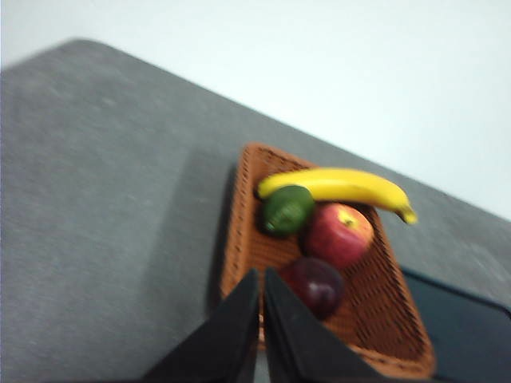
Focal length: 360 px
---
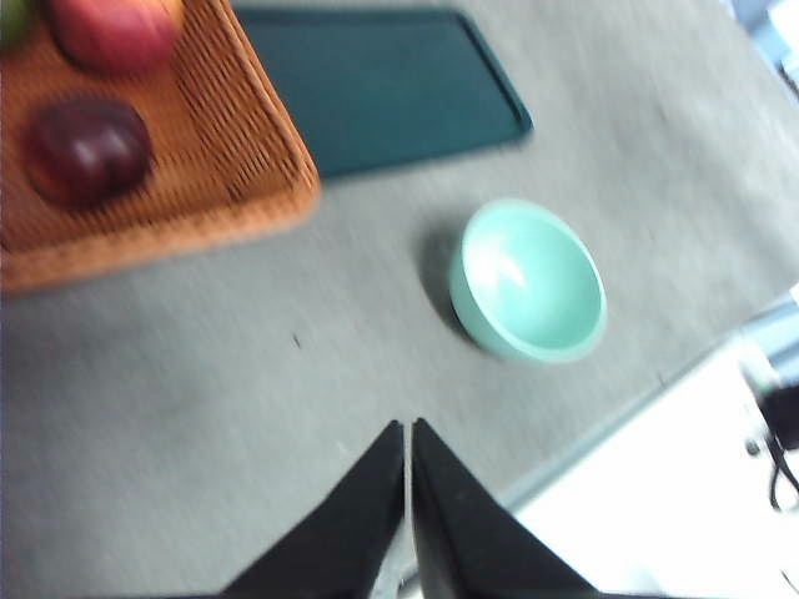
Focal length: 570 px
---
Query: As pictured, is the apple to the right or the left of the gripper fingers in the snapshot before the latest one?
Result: Right
